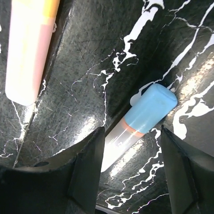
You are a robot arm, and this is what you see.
<question>Am I closer to the orange marker at (x=27, y=49) or to the blue-capped marker at (x=150, y=108)?</question>
<answer>The blue-capped marker.</answer>
<question>how much distance between gripper fingers and the light-blue marker at (x=143, y=118)</question>
<answer>About 2.1 cm.</answer>
